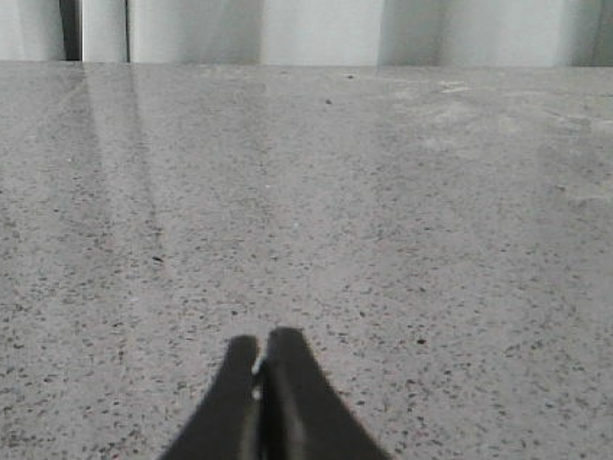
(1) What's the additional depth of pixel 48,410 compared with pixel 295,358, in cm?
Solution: 13.2cm
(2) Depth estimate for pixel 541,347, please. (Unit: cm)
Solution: 27.5cm
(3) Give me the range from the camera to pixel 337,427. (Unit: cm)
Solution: 8.5cm
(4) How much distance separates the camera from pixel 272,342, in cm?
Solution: 11.0cm
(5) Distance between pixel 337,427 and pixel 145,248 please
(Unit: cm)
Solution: 26.2cm
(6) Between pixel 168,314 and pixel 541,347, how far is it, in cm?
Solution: 14.3cm
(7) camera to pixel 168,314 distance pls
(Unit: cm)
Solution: 28.6cm
